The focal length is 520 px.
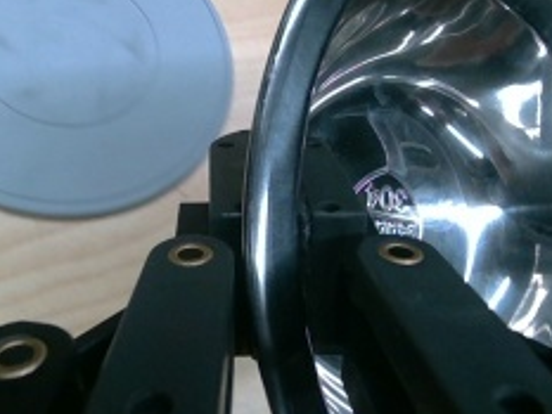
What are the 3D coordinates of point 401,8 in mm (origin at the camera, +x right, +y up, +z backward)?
(35, 56, -147)

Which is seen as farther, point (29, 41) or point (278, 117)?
point (29, 41)

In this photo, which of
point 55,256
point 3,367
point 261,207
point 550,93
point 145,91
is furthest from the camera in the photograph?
point 145,91

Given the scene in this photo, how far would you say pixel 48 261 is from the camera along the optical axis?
199 millimetres

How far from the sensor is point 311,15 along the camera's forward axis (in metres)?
0.09

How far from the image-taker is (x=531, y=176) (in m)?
0.18

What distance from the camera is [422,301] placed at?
0.07 metres

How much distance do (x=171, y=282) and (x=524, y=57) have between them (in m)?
0.15

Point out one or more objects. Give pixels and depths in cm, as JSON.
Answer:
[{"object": "round grey plate", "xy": [43, 57], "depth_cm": 21.7}]

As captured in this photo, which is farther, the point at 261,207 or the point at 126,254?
the point at 126,254

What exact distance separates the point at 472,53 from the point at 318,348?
0.12 metres

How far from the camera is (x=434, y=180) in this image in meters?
0.18

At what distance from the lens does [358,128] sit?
6.62 inches

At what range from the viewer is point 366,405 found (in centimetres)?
8.0

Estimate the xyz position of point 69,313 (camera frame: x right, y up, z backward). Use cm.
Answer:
(-8.1, -4.2, -19.7)

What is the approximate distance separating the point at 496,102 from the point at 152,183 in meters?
0.14

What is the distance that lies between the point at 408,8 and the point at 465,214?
71mm

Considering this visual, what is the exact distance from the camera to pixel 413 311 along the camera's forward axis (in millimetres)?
67
